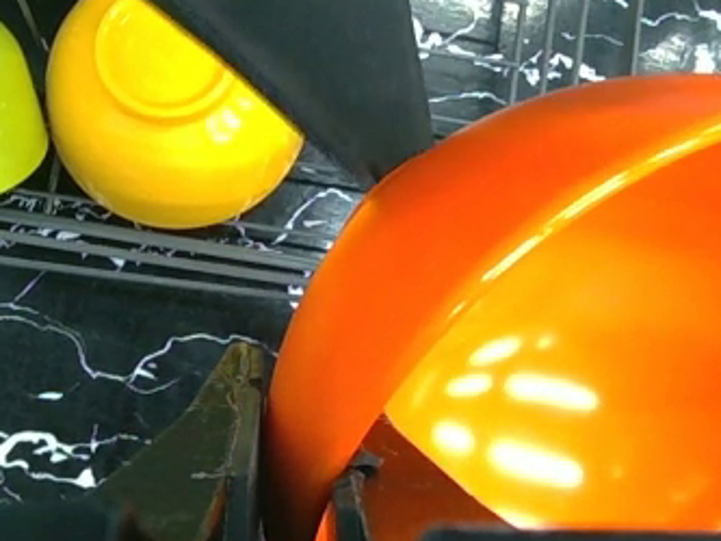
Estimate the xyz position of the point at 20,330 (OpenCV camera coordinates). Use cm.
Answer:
(-15.1, 2.6, 36.5)

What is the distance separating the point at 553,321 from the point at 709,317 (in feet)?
0.096

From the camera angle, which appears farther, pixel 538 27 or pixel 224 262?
pixel 538 27

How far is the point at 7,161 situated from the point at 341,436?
246 millimetres

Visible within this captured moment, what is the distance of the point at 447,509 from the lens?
8.3 centimetres

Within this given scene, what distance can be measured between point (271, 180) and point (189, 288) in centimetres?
6.8

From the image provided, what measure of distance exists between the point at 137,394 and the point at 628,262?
0.259 m

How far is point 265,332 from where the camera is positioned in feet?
1.242

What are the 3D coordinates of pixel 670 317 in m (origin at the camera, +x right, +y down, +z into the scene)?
(0.061, 0.009, 0.169)

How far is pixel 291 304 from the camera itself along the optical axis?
382 millimetres

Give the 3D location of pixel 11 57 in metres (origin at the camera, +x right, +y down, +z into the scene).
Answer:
(-0.128, -0.078, 0.302)

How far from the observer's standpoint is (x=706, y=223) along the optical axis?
0.155 meters

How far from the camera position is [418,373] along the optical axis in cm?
16.3

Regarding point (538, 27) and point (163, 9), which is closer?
point (163, 9)

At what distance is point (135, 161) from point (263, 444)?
8.77 inches

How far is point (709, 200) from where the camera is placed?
0.150 meters

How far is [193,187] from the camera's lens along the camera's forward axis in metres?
0.321

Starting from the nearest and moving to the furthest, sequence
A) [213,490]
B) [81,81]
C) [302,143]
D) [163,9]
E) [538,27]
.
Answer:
[213,490]
[163,9]
[81,81]
[302,143]
[538,27]

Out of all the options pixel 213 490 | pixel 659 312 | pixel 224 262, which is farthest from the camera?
pixel 224 262

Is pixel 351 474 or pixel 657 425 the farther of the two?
pixel 657 425

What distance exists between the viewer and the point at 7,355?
1.193 ft

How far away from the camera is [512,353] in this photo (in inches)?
6.75
